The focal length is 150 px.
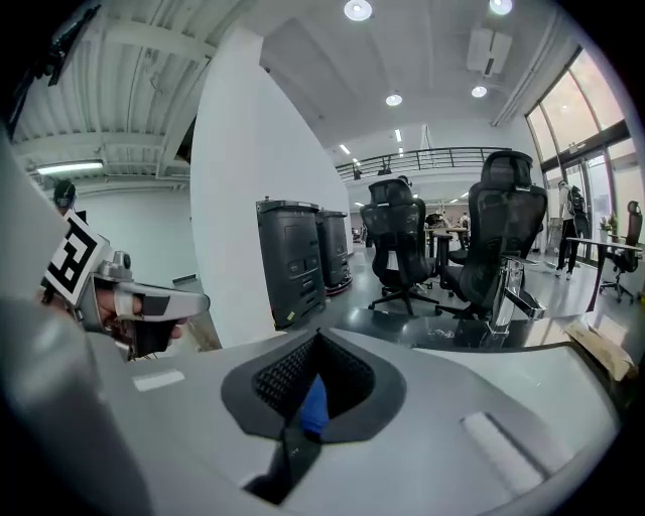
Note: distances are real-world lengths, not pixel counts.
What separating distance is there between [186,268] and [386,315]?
4.276 meters

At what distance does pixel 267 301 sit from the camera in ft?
2.377

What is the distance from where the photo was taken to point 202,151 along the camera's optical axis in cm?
46.8

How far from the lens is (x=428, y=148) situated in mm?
4312

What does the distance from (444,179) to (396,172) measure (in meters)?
1.711

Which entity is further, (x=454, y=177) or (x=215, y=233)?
(x=454, y=177)

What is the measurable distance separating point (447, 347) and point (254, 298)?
0.720m

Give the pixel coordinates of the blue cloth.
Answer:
(314,405)

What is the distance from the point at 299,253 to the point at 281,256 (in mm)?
163

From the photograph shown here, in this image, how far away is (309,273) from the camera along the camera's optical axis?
1.214 m

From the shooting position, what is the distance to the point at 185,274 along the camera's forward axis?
290.9 centimetres

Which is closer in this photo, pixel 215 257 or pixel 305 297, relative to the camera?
pixel 215 257

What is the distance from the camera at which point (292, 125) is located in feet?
6.708

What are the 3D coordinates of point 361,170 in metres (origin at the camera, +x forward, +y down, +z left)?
(5.673, -3.443, -1.625)

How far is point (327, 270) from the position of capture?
1755mm

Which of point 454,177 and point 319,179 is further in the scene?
point 454,177

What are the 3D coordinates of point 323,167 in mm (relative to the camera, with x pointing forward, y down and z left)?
(2847, -1769, -27)

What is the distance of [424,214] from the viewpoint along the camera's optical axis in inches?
33.23
